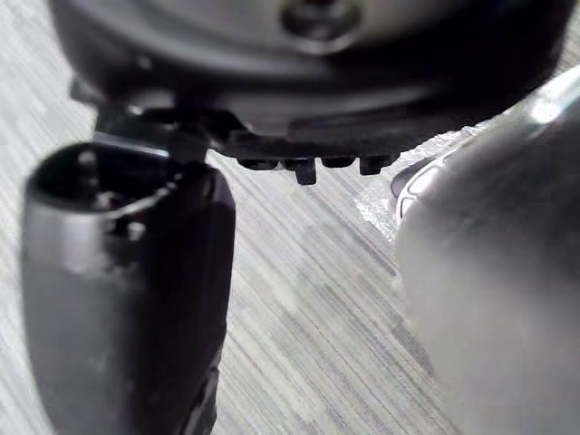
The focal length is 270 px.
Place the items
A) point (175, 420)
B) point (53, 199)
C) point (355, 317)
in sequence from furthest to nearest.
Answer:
point (355, 317) → point (175, 420) → point (53, 199)

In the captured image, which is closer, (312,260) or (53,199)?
(53,199)

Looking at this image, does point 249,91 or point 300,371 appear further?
point 300,371

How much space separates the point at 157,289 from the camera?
0.157 ft

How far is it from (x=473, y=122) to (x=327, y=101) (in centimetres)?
3.6

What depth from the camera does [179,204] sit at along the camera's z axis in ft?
0.166

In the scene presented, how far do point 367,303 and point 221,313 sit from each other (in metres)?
0.513

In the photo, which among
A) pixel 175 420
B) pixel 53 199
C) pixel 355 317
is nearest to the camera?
pixel 53 199

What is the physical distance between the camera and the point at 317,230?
0.575 metres

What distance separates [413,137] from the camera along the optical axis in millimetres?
65

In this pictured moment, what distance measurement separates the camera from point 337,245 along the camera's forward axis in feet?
1.848

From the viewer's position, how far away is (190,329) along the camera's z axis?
0.058 meters

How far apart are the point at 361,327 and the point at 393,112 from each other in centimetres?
54.7

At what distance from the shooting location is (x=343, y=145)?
0.213ft

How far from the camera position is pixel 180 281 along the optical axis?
52mm

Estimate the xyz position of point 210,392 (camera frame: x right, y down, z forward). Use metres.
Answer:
(-0.024, 0.047, 0.077)

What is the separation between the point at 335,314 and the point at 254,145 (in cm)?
53.5

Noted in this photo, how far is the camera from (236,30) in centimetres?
4.3

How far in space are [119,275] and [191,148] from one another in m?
0.026

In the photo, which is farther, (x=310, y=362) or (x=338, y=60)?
(x=310, y=362)

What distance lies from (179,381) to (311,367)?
1.822ft

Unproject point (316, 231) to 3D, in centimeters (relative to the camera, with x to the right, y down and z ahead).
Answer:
(4.1, 1.1, 57.5)

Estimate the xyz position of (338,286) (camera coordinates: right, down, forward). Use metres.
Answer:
(0.084, 0.123, 0.555)
